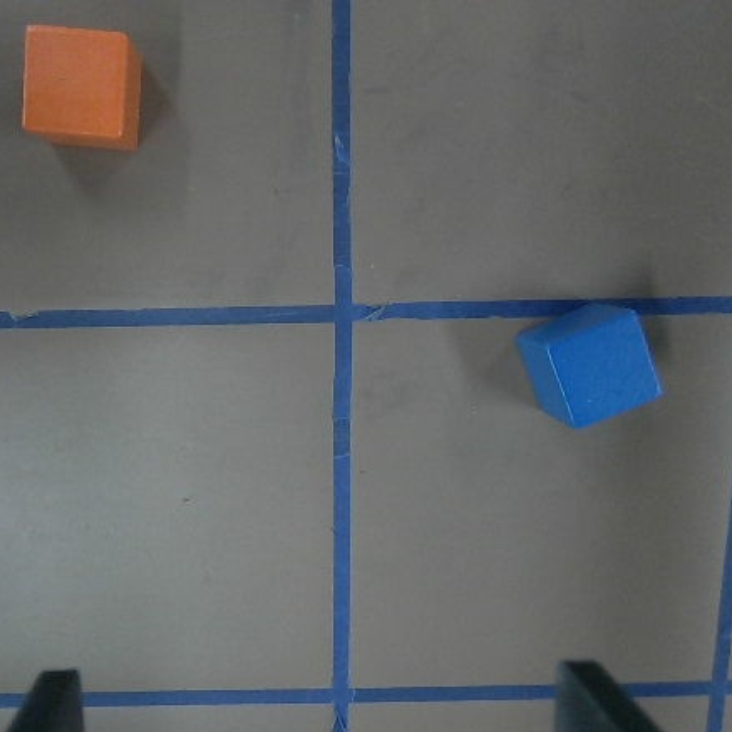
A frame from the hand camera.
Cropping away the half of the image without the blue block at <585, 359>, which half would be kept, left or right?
right

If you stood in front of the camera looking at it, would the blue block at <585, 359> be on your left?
yes

